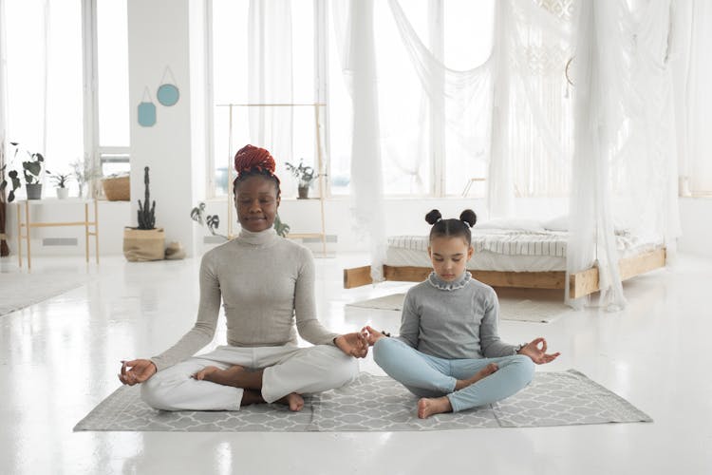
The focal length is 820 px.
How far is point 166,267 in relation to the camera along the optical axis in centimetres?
721

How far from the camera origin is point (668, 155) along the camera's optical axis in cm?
585

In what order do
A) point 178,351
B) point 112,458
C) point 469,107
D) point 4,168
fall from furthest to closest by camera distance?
point 4,168
point 469,107
point 178,351
point 112,458

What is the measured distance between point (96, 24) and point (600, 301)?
6147 millimetres

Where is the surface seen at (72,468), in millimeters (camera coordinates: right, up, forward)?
(-751, -613, 2172)

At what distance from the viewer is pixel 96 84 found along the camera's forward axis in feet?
28.1

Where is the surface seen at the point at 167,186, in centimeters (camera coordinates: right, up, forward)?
(-184, 50, 802)

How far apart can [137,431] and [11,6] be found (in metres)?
7.16

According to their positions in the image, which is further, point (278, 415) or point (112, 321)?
point (112, 321)

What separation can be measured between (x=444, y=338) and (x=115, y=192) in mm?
6261

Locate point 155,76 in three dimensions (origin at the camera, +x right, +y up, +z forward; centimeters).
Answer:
(-195, 156, 796)

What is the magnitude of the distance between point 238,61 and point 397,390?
6265 mm

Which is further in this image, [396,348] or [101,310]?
[101,310]

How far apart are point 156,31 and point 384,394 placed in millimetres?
5992

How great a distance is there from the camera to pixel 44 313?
15.7 feet

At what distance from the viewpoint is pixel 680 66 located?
7.88m

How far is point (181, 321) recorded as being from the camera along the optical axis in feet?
14.8

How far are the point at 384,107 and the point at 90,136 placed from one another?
14.4 ft

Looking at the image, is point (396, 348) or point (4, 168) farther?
point (4, 168)

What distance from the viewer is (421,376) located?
266 centimetres

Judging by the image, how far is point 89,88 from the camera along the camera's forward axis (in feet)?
28.0

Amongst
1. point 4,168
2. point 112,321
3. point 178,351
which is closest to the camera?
point 178,351

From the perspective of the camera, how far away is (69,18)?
8500 mm
